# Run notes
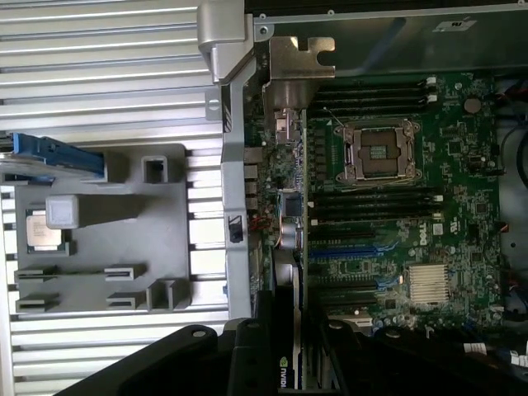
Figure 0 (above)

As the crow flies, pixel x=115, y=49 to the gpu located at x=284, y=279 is 39.8 cm.
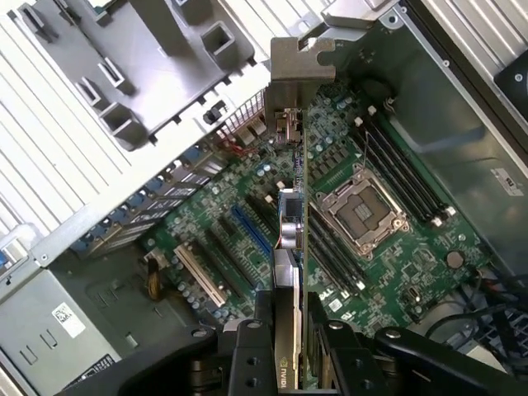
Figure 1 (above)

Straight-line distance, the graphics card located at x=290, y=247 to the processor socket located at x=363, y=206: 24.6 cm.
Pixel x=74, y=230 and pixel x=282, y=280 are 17.7 cm apart.
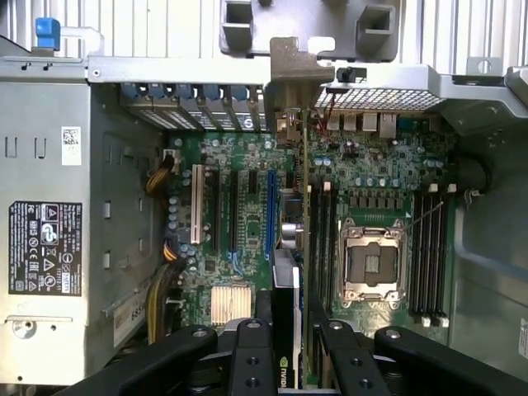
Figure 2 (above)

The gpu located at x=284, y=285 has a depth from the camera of 13.7 cm.
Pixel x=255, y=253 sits 36.5 cm from the camera.
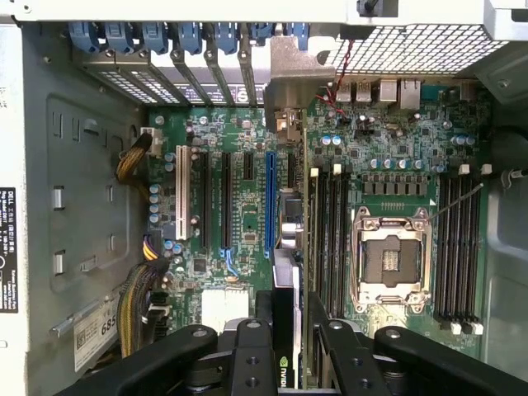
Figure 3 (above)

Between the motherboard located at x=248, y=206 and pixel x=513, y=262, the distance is 23.6 cm.
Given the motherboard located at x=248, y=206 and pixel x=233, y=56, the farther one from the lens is the motherboard located at x=248, y=206.
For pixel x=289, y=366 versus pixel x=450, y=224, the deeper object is pixel x=450, y=224.
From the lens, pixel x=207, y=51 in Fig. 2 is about 37.7 cm away.
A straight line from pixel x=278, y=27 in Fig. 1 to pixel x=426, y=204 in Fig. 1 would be 28.2 cm long.
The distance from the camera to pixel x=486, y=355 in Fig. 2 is 30.5 cm.
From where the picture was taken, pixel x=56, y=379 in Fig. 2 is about 22.8 cm away.
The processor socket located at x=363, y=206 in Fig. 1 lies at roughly 38.6 cm from the camera.
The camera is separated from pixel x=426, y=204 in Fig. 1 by 38.2 cm.
